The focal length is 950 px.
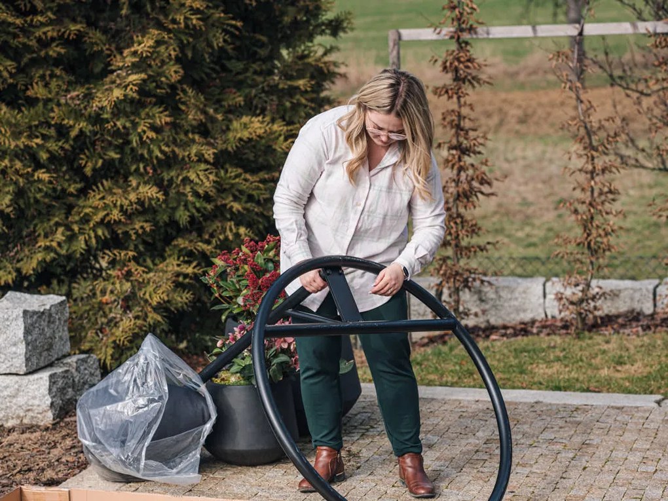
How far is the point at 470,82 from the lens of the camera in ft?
21.9

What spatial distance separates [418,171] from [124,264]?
2635 mm

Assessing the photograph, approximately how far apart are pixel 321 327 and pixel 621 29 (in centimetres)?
394

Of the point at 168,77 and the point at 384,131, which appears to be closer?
the point at 384,131

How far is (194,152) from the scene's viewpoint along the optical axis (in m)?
5.65

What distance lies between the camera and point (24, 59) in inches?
216

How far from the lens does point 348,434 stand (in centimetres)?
464

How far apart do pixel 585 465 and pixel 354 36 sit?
18.4m

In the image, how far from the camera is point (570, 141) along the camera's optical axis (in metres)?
15.1

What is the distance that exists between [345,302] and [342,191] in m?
0.45

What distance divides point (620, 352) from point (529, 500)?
269 cm

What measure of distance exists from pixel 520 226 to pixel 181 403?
8.05m

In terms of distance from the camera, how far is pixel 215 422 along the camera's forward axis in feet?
13.5

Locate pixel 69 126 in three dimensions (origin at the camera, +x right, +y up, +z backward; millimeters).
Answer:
(-1551, 730, -5590)

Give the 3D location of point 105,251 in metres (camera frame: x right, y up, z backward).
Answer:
(-1.38, -0.01, -5.74)

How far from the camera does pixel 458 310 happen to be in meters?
6.83

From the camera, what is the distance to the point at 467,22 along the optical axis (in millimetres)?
6484

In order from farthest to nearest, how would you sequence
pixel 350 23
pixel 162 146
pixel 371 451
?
1. pixel 350 23
2. pixel 162 146
3. pixel 371 451

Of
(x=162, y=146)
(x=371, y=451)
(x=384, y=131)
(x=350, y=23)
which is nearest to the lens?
(x=384, y=131)

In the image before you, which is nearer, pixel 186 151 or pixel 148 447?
pixel 148 447

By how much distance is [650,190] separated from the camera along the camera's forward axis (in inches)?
501

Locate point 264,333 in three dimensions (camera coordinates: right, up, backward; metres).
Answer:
(-0.24, -0.28, -3.25)

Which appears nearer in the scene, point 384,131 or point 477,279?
point 384,131
